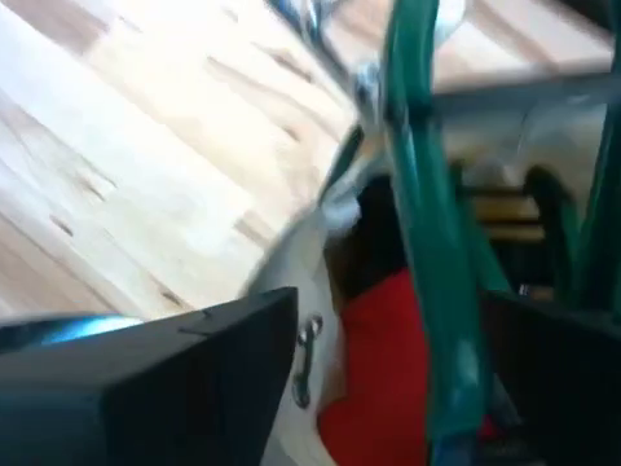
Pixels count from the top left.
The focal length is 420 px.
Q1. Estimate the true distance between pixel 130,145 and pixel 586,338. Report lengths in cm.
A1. approximately 26.3 cm

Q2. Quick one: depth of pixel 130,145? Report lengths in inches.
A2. approximately 10.5 in

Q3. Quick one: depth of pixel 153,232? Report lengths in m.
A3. approximately 0.254 m

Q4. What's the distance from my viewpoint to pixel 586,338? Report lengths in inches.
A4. approximately 2.5 in

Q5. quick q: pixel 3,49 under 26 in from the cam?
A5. yes

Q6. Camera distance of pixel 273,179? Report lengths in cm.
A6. approximately 25.5 cm

